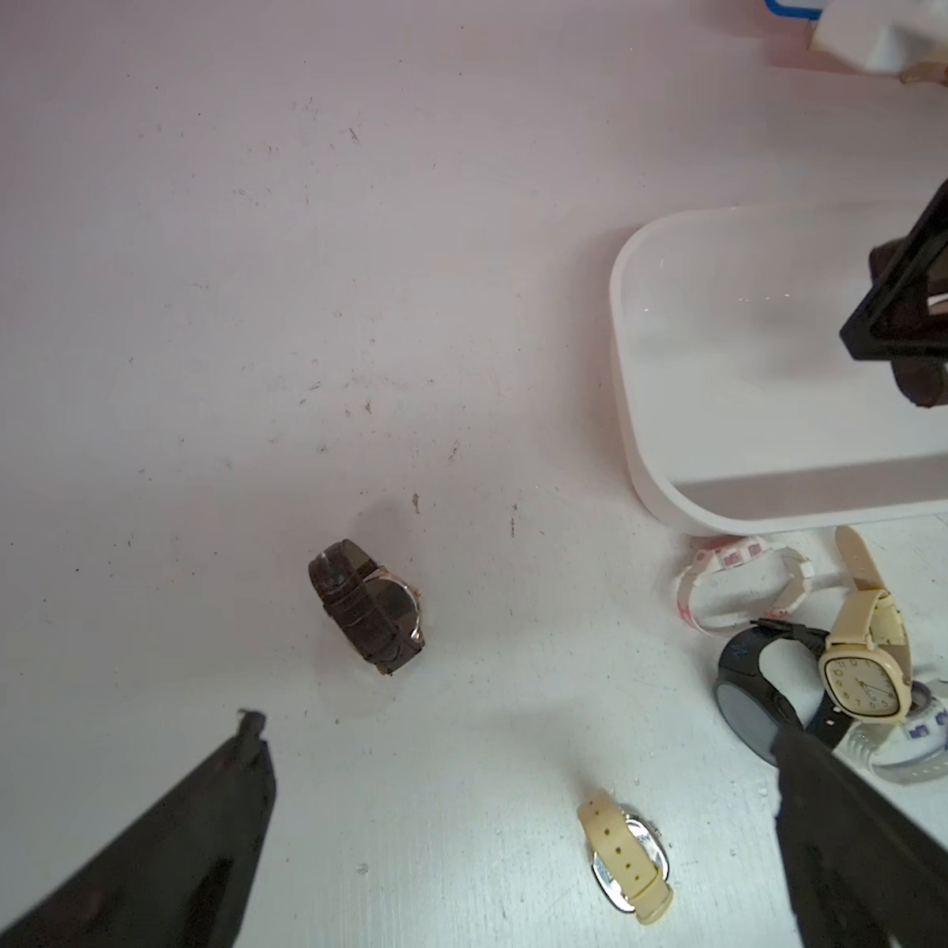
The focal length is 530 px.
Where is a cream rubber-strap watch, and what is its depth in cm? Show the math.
Location: (868, 660)
Edges: (863, 720), (869, 556)
Span in pixels = √((869 − 863)² + (720 − 556)²) = 164 px
Real span ≈ 7.6 cm
Distance = focal length × real span ÷ span in pixels = 530 × 7.6 ÷ 164 = 24.6 cm
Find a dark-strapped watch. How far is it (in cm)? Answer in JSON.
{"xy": [758, 709], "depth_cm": 23.1}
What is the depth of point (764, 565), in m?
0.292
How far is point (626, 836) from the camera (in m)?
0.191
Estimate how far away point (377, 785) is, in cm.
25.7
